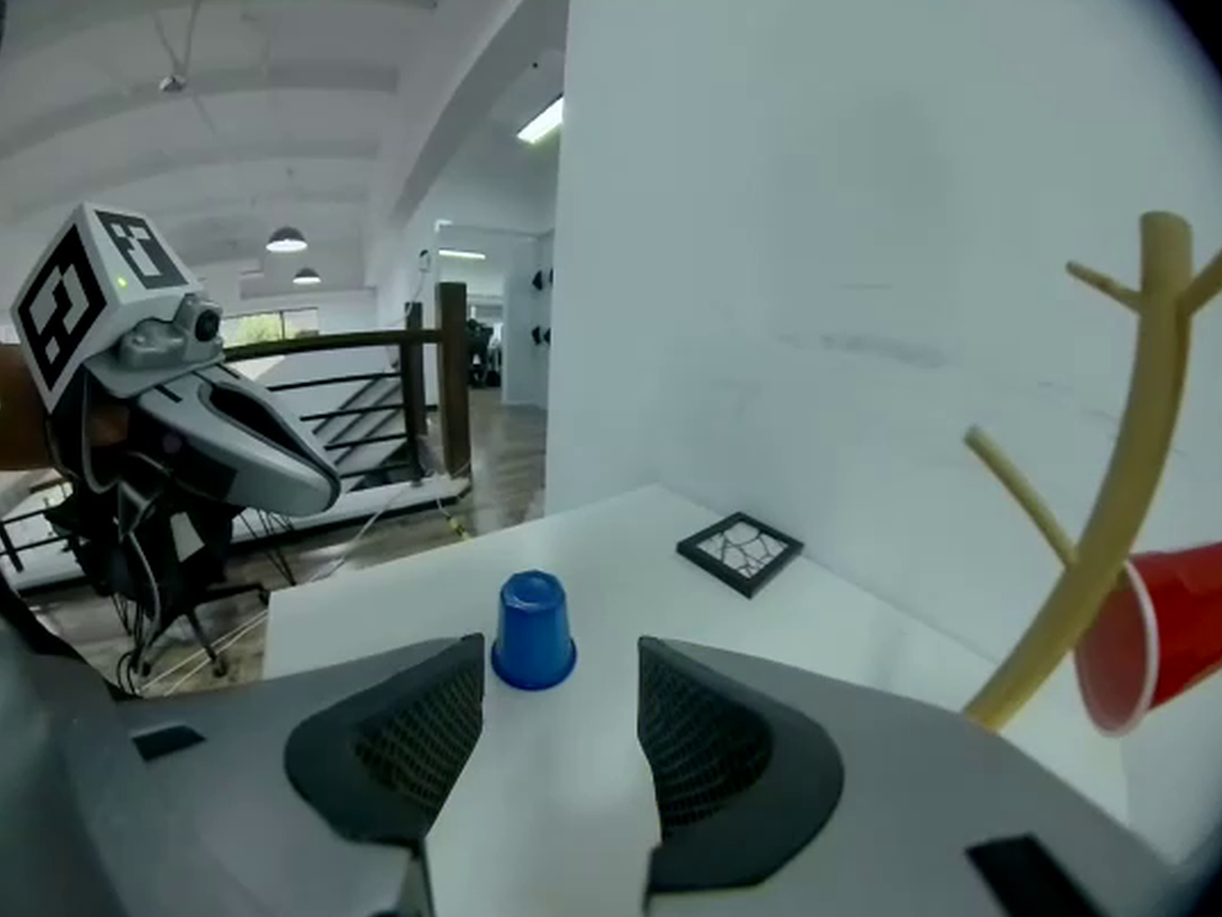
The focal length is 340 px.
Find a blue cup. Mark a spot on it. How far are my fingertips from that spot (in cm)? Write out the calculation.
Where the fingertips would meet: pixel (541, 635), depth ~ 10.7 cm
Blue cup: pixel (533, 631), depth ~ 23.7 cm
Forward = object depth - fingertip depth = 23.7 - 10.7 = 13.0 cm
Right of the fingertips ~ -1.4 cm
Down from the fingertips ~ 6.2 cm
Distance = sqrt(forward**2 + right**2 + down**2) = sqrt(13.0**2 + (-1.4)**2 + 6.2**2) = 14.5 cm
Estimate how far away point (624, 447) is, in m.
0.69
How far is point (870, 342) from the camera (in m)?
0.30
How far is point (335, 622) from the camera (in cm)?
28.9
